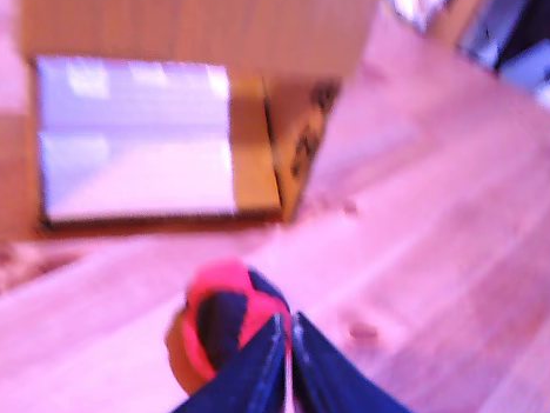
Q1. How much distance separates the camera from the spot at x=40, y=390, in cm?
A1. approx. 22.0 centimetres

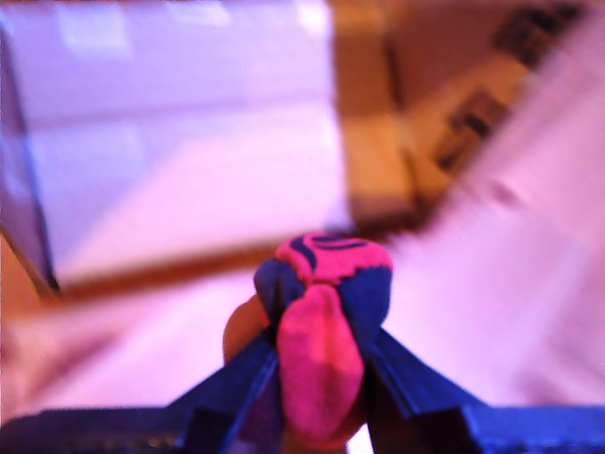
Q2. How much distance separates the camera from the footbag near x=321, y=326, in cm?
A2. approx. 8.8 centimetres

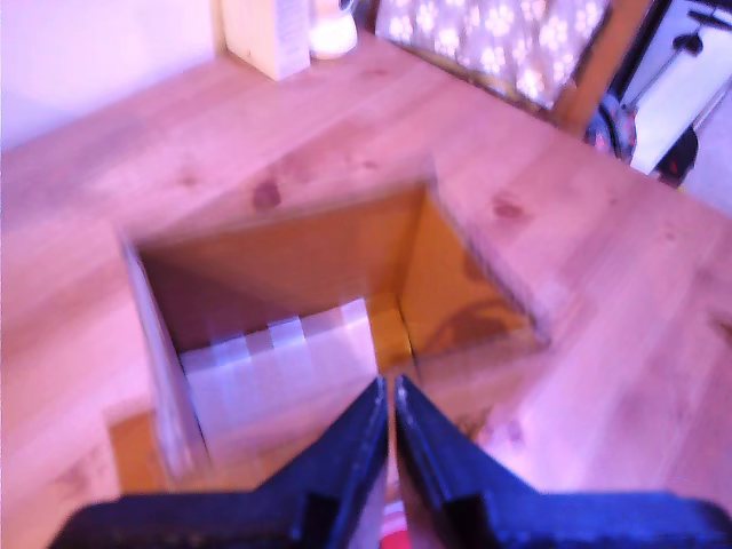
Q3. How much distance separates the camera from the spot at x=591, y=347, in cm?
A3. approx. 40.9 centimetres

